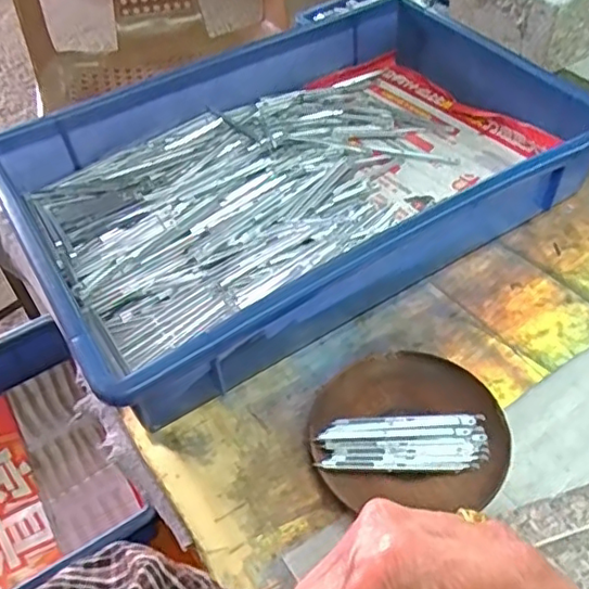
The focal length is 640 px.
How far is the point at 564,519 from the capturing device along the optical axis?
0.305 meters

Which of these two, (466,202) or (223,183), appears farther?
(223,183)

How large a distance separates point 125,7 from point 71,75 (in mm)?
131

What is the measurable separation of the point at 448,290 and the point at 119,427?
253 mm

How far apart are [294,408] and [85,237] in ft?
0.724

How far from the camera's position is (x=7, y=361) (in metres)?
0.752

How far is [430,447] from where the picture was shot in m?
0.382

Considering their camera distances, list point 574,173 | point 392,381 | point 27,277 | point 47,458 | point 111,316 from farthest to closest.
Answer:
point 47,458, point 27,277, point 574,173, point 111,316, point 392,381

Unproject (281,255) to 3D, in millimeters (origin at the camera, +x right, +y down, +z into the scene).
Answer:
(-10, -29, 479)

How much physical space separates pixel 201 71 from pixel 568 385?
391mm

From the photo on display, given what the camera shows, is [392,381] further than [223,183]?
No

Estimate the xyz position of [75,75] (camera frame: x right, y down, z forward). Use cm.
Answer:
(-32.5, -32.5, 95.7)

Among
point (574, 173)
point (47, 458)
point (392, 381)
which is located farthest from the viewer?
point (47, 458)

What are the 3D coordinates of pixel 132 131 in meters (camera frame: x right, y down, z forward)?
(-0.141, -0.143, 0.565)

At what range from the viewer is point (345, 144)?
0.580 meters

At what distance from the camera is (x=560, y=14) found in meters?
0.589

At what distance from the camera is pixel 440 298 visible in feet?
1.556

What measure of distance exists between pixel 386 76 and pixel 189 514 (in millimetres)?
482

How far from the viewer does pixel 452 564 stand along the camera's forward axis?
21.0 cm

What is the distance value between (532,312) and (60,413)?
0.535m

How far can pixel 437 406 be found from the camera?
0.403 m

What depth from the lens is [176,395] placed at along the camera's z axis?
0.401 metres

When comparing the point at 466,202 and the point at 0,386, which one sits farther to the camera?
the point at 0,386
